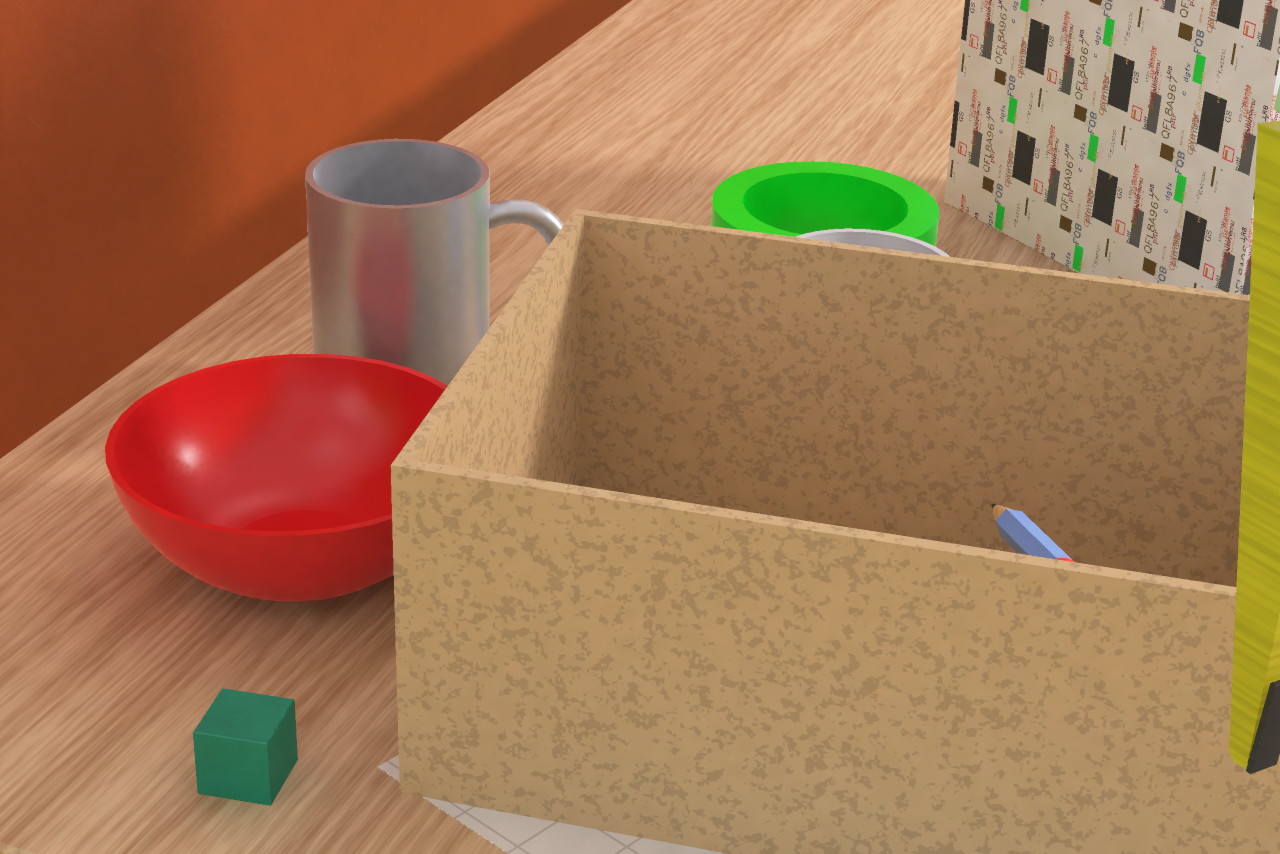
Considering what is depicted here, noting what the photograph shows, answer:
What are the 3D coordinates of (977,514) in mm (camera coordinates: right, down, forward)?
(127, 33, 832)

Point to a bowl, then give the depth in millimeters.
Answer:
[272, 471], 859 millimeters

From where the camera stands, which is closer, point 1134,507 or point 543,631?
point 543,631

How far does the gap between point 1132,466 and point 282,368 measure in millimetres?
324

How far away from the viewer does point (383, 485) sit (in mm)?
854

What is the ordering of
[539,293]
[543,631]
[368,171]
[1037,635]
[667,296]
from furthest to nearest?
[368,171]
[667,296]
[539,293]
[543,631]
[1037,635]

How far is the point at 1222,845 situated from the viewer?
2.095 ft

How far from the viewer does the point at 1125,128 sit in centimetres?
102.1

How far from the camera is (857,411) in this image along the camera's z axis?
82.4cm

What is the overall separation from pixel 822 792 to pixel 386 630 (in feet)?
0.632

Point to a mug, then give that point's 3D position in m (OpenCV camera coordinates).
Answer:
[405, 254], at (-0.091, -0.067, 0.864)

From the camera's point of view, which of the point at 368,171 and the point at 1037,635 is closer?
the point at 1037,635

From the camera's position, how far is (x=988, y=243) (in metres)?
1.102

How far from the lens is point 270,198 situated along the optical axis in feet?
4.111

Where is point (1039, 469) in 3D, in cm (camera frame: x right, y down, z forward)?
(14.7, 1.6, 81.7)

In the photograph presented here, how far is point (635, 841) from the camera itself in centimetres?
68.9

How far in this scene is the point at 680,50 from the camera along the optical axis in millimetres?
1342

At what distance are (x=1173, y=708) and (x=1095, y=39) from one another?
481mm

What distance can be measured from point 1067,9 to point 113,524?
49.9 cm
